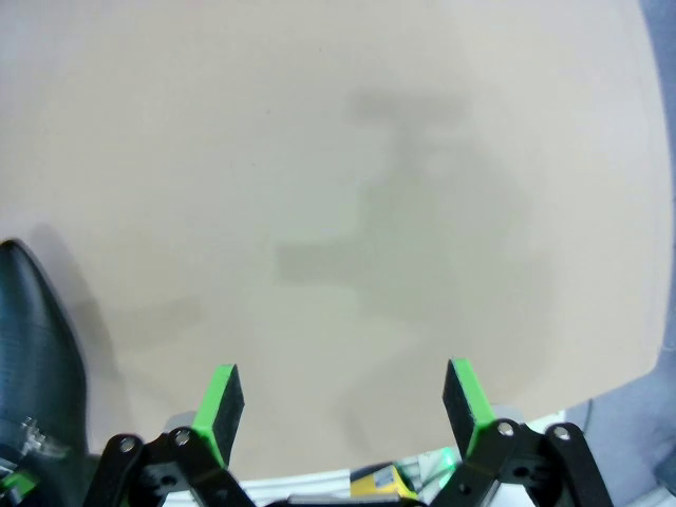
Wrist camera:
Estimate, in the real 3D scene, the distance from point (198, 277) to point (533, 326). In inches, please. ~11.6in.
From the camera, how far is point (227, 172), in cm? ~27.2cm.
